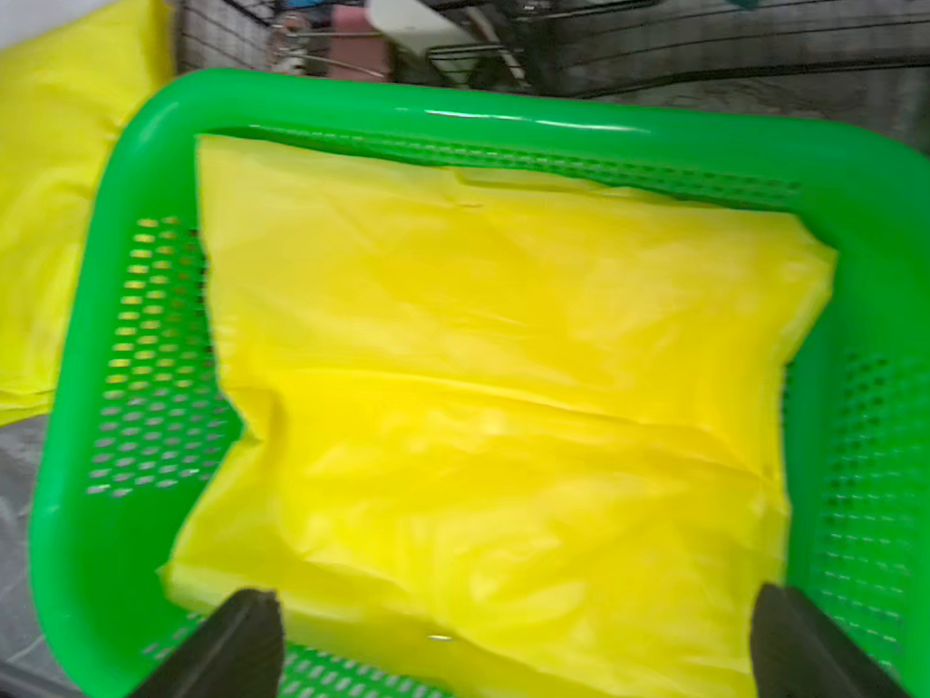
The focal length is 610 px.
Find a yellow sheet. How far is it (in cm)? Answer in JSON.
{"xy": [498, 489], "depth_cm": 26.6}
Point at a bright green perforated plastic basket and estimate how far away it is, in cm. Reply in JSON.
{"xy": [909, 368], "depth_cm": 21.1}
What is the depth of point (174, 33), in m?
0.403
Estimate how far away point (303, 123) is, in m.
0.266
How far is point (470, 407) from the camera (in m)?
0.269
